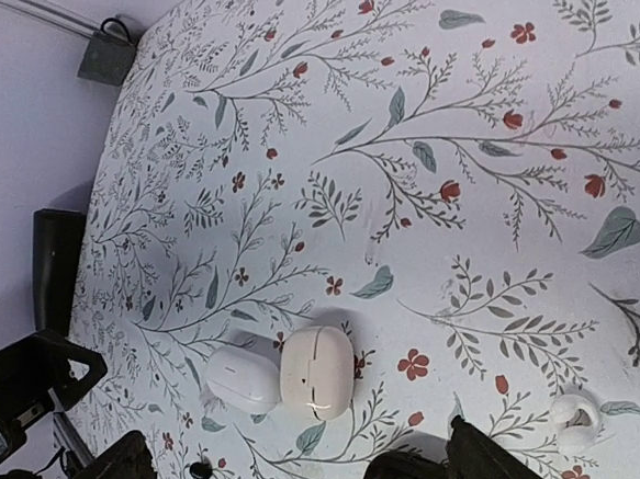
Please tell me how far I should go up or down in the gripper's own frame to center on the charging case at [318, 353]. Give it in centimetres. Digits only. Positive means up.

-4.1

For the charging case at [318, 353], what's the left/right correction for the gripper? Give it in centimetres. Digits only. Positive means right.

1.2

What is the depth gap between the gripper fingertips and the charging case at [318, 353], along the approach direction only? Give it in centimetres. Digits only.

9.4

